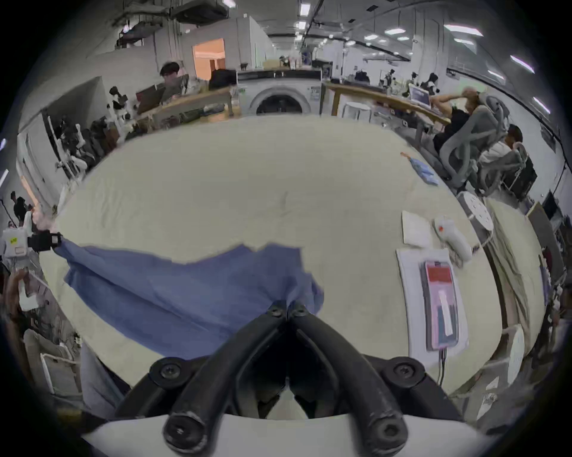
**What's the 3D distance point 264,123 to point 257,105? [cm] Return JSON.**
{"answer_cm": 53.6}

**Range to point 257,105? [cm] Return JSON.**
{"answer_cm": 102.1}

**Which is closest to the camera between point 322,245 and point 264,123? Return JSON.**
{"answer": "point 322,245"}

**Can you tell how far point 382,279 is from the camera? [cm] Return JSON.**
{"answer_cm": 23.1}

